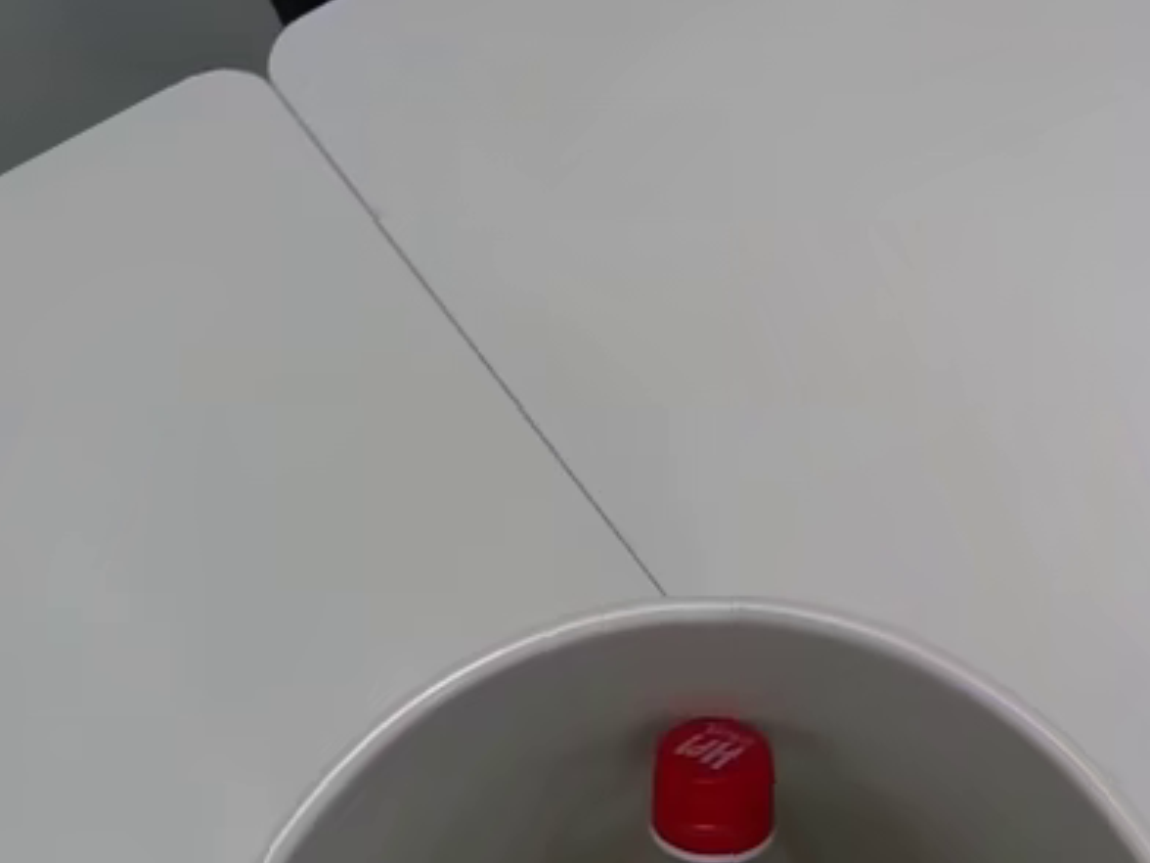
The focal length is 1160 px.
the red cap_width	3.0 cm
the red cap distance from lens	28.7 cm
